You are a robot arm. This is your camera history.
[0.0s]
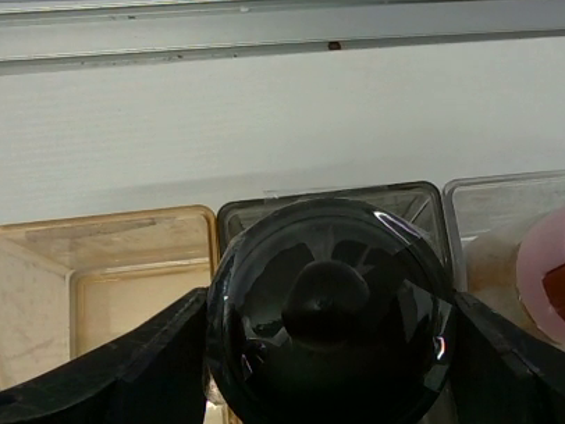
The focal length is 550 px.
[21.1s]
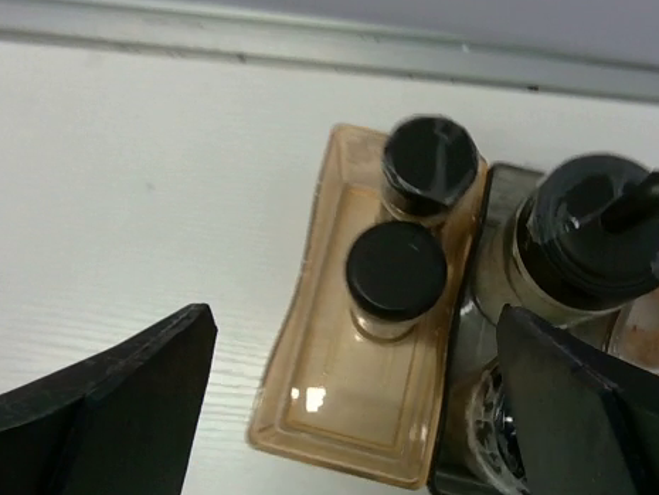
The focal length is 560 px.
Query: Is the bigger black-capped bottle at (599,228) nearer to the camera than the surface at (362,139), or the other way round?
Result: bigger black-capped bottle at (599,228)
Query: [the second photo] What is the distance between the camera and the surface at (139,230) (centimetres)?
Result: 33.8
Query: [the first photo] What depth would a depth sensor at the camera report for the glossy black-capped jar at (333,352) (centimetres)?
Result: 12.4
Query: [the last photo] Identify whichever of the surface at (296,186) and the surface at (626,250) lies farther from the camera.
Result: surface at (296,186)
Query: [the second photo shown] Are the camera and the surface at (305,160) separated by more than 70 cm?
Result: No
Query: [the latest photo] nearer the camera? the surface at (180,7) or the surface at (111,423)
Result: surface at (111,423)
